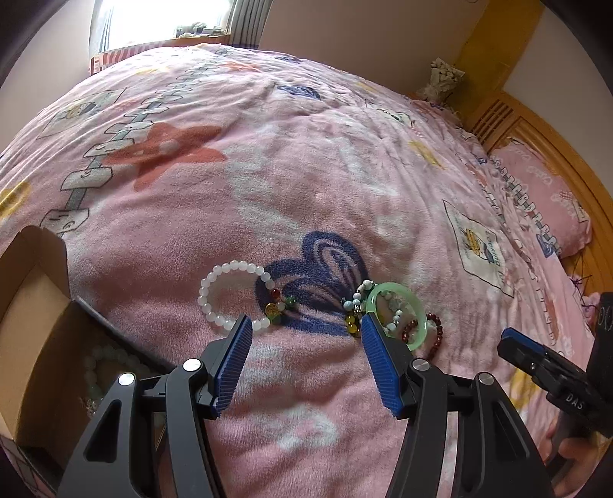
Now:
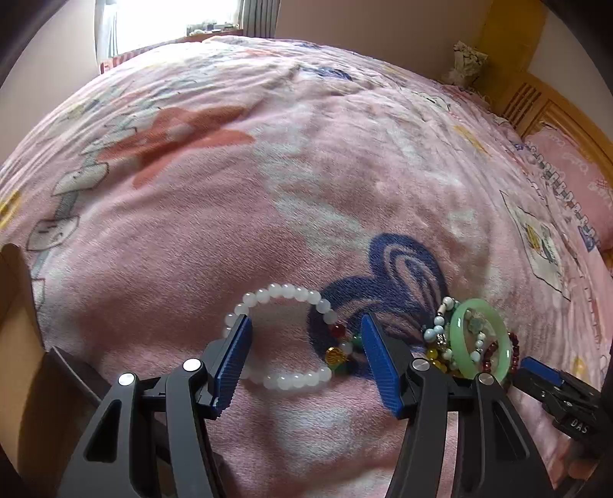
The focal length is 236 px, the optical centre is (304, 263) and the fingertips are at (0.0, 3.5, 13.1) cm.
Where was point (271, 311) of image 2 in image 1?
[231, 277]
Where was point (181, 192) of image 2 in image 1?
[172, 197]
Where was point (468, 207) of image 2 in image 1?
[399, 213]
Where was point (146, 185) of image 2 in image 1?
[145, 190]
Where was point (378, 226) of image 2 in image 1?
[312, 226]
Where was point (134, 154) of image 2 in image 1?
[133, 162]
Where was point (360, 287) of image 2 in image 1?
[293, 266]
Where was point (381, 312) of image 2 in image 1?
[307, 283]
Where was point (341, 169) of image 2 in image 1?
[289, 183]
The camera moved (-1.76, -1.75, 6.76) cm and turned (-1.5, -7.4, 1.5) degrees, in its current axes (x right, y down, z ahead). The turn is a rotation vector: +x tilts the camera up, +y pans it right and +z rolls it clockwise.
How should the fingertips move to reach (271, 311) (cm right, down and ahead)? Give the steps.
In image 1: (231, 277)
Lens distortion: small
With the camera's turn undone = (231, 277) rotated by (1.5, 7.4, -1.5) degrees = (264, 272)
Disparity in y = 272 − 311 = -39 px
Pixels from centre = 272 − 263 = 9 px
Depth = (focal length × move down − pixels from centre × move ahead) / disparity = (236 × (-1.75) − 9 × 6.76) / (-39) = (-413 − 60.84) / (-39) = -473.84 / (-39) = 12.1 cm
Right of the camera = (x − centre x) × depth / focal length = (271 − 304) × 12.1 / 236 = -1.7 cm
Down from the camera = (y − centre y) × depth / focal length = (311 − 263) × 12.1 / 236 = 2.5 cm
From the fingertips = (right, down, depth) − fingertips = (-1.7, 2.5, 12.1) − (0.0, 3.5, 13.1) = (-1.7, -1.0, -1.0) cm
Would the fingertips close on that exact spot? maybe
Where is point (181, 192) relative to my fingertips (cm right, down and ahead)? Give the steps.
In image 1: (172, 197)
Lens distortion: too large to triangulate
Estimated depth ≈ 14.9 cm
Right of the camera ≈ -8.9 cm
Down from the camera ≈ -5.2 cm
From the fingertips = (right, down, depth) − fingertips = (-8.9, -5.2, 14.9) − (0.0, 3.5, 13.1) = (-8.9, -8.7, 1.8) cm
Would the fingertips close on that exact spot? no
